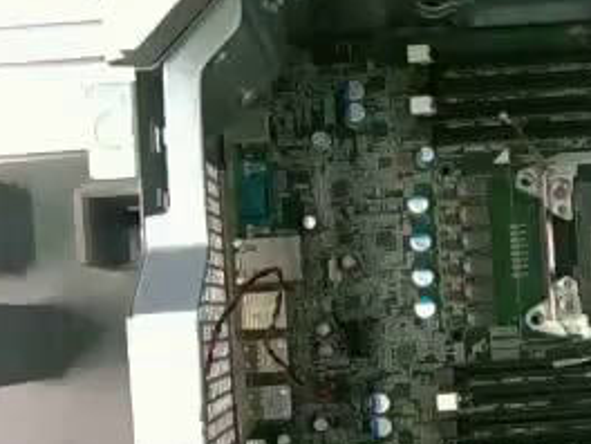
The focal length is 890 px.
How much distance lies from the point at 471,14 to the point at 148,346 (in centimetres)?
20.7

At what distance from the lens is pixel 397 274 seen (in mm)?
356

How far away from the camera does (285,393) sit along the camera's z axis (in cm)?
34.1

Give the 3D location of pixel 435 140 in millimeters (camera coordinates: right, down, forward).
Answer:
(57, -33, 355)

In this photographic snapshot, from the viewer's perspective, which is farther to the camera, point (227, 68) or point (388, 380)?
point (388, 380)

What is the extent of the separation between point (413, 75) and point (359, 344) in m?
0.11

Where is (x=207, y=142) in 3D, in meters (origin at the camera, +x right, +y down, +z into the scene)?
(-0.022, -0.021, 0.240)

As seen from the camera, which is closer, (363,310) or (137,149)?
(137,149)

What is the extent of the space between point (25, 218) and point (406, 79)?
0.17 meters

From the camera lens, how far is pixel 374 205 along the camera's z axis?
36.0cm

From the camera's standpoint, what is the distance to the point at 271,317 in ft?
1.09

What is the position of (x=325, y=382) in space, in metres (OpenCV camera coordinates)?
(0.013, 0.064, 0.353)

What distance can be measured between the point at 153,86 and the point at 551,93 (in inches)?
7.27

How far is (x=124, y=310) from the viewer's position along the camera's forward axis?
379 mm

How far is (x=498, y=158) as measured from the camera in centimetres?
35.5

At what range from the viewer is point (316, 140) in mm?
363

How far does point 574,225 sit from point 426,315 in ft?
0.23

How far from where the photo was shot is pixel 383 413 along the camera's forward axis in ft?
1.15

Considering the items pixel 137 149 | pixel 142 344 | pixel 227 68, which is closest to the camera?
pixel 142 344

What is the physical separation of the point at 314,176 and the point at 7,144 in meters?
0.13

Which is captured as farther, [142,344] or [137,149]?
[137,149]

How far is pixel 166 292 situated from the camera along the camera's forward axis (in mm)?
216

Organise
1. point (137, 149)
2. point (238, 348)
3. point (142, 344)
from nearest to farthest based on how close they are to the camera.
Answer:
point (142, 344)
point (137, 149)
point (238, 348)
